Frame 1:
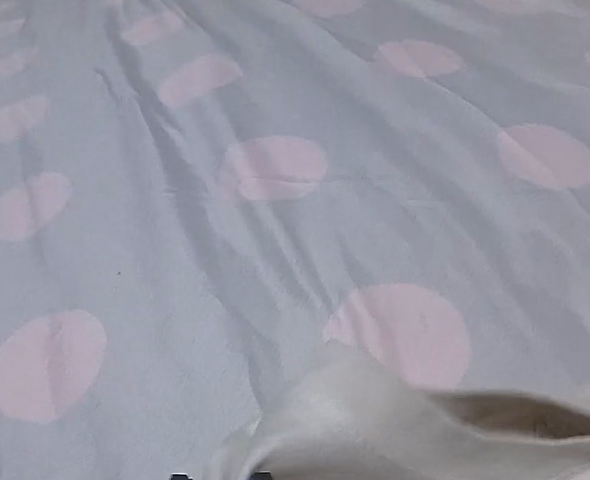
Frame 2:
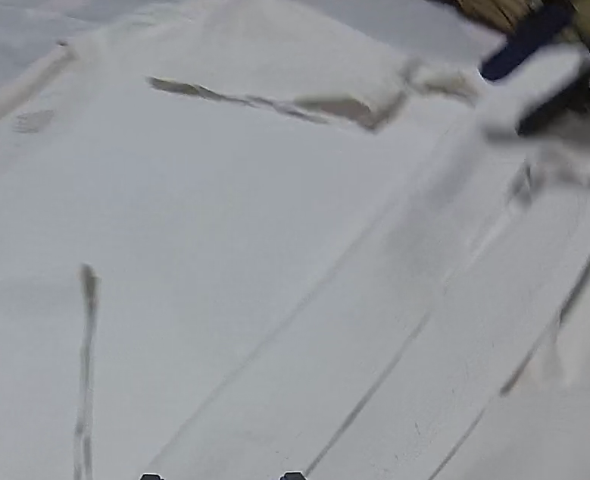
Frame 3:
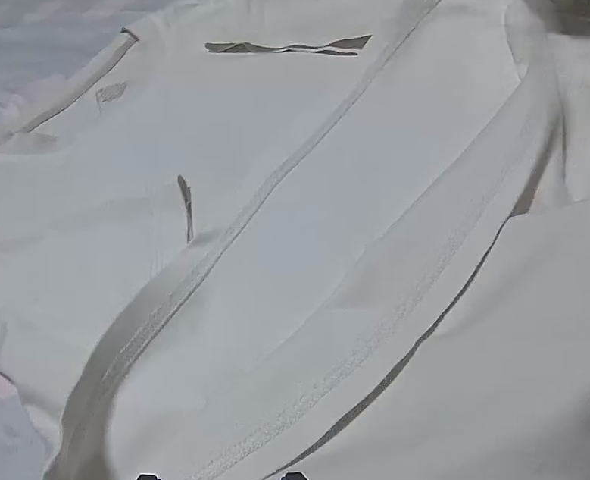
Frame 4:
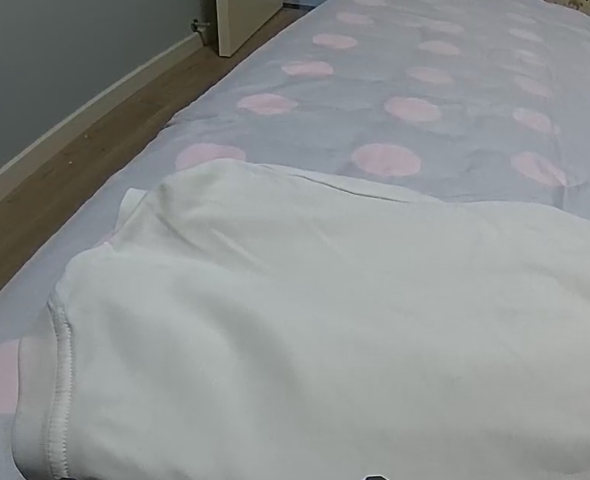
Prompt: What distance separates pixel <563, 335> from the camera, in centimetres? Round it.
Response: About 22 cm.

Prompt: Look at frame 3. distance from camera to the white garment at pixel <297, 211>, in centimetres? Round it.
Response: About 31 cm.

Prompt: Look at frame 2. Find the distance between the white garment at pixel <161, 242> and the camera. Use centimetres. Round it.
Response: I'd estimate 28 cm.

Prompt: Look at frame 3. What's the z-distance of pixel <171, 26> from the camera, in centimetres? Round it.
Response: Roughly 51 cm from the viewpoint.

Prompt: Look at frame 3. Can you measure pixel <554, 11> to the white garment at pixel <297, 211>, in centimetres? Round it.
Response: It's about 26 cm.

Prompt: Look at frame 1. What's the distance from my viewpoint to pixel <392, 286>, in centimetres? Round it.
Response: I'd estimate 28 cm.

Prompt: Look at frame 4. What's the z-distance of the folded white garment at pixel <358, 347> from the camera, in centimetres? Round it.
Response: I'd say 20 cm.

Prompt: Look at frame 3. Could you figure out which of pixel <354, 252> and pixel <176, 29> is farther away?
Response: It's pixel <176, 29>.

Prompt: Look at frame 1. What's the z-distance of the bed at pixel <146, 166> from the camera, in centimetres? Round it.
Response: Looks like 37 cm.

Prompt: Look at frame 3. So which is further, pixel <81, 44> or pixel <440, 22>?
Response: Pixel <81, 44> is the more distant one.

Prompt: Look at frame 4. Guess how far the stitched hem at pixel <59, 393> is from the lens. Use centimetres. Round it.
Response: About 17 cm from the camera.

